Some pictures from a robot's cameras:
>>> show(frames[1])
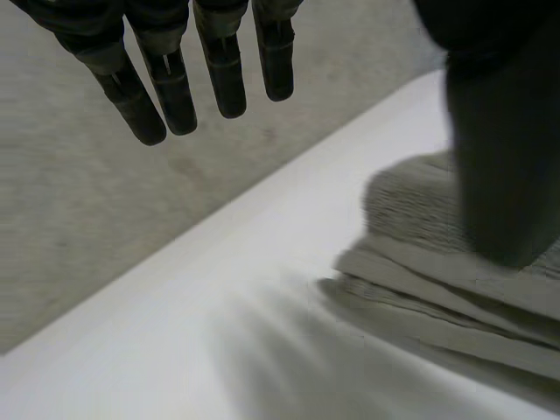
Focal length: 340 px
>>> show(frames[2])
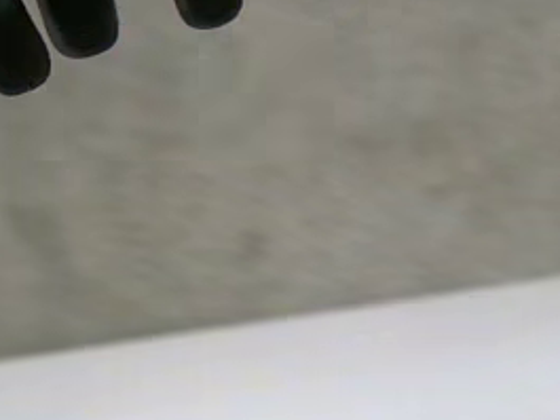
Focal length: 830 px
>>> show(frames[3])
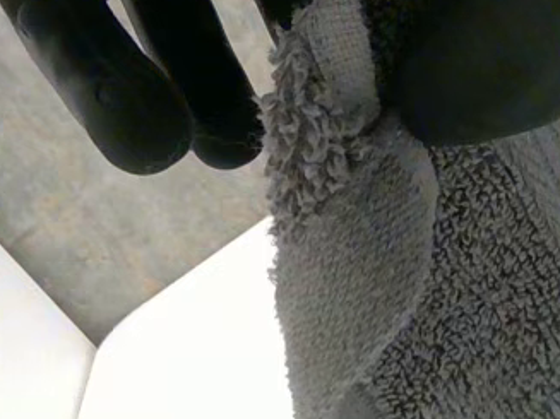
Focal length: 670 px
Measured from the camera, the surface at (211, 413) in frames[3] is 19.7 in away.
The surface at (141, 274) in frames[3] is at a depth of 29.6 in.
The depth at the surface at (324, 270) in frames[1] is 12.8 in.
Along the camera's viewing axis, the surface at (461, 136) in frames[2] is 32.5 in out.
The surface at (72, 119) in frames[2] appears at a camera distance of 26.5 in.
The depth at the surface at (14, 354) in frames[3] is 24.1 in.
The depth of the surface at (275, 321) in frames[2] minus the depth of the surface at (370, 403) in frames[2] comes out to 8.3 in.
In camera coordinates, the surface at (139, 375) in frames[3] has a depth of 24.4 in.
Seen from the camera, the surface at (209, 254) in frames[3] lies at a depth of 29.6 in.
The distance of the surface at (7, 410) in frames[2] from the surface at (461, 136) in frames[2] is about 19.5 in.
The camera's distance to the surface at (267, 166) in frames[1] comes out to 27.9 in.
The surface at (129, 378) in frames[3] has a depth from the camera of 24.6 in.
